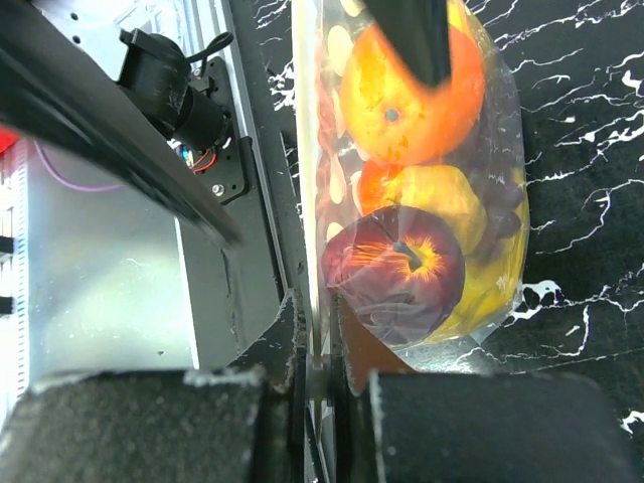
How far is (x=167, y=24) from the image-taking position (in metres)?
0.580

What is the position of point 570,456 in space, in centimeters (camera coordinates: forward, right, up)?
(3.3, 2.0, -1.8)

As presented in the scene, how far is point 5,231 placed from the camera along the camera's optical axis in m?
0.695

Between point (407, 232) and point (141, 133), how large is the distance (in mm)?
113

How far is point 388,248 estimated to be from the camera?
0.164m

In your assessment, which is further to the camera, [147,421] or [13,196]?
[13,196]

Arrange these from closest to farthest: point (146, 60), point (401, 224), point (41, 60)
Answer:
point (41, 60) → point (401, 224) → point (146, 60)

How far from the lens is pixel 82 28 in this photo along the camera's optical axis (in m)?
0.318

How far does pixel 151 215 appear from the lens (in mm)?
523

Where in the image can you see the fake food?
(408, 101)

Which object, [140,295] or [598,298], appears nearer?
[598,298]

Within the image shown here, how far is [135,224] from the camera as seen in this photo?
1.754 feet

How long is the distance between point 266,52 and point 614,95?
36.8 centimetres

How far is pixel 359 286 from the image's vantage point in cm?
15.6

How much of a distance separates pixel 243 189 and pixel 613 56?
0.364m

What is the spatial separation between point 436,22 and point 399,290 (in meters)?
0.098

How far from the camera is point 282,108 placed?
45.6 cm

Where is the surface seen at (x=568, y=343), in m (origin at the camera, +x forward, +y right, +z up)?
(0.293, 0.181, -0.073)
